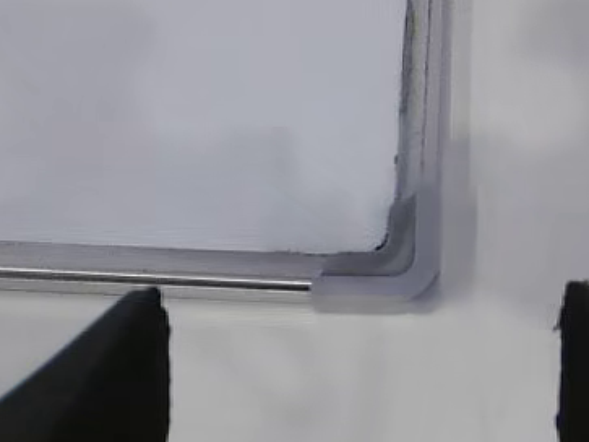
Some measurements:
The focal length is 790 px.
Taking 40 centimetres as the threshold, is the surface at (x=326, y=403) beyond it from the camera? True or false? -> false
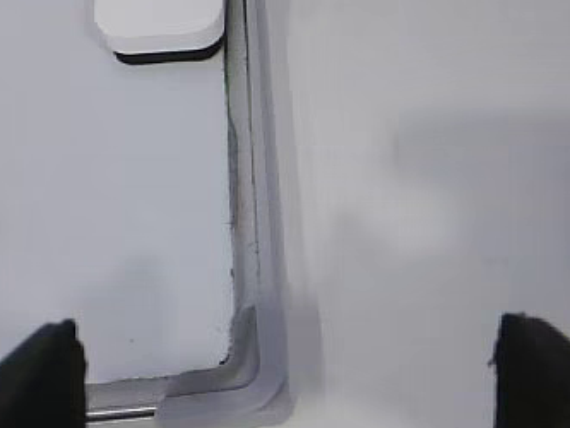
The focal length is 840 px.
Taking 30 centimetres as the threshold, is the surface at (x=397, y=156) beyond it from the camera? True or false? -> true
